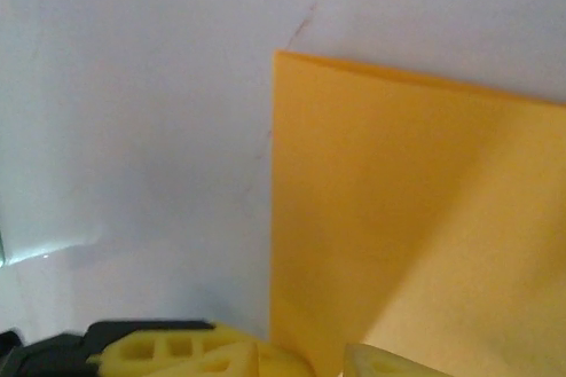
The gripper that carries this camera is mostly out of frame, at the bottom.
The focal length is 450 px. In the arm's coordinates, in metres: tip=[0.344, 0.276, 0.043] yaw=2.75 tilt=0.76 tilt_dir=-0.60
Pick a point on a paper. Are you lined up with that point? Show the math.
Paper: at (446, 214)
Going straight down, the gripper lands at: (379, 309)
Offset right in the picture ~ 0.015 m
Offset up in the picture ~ 0.030 m
Picture right, in the arm's axes = (cos(yaw), sin(yaw)) = (cos(2.75), sin(2.75)) = (-0.924, 0.382)
Picture up, in the arm's axes = (-sin(yaw), cos(yaw)) = (-0.382, -0.924)
Move = offset right * picture right + offset up * picture up = 0.015 * (-0.924, 0.382) + 0.030 * (-0.382, -0.924) = (-0.025, -0.022) m
Goal = tip + move = (0.344, 0.276) + (-0.025, -0.022) = (0.319, 0.254) m
Length of the move = sqrt((-0.025)**2 + (-0.022)**2) = 0.033 m
Lined up (within 0.02 m)? 0.033 >= 0.02, so no
